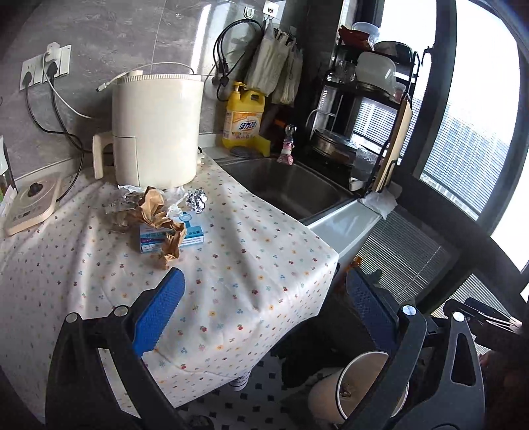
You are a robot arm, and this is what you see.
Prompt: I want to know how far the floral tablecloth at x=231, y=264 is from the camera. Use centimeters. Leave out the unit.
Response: 30.1

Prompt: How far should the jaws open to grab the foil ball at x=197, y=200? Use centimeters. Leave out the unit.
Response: 4.0

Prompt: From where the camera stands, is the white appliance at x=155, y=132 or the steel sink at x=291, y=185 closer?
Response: white appliance

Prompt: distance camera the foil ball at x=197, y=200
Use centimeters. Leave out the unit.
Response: 37.3

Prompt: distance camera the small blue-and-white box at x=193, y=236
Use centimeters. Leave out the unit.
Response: 30.5

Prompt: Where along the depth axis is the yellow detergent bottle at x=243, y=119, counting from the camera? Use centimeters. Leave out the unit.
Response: 65.2

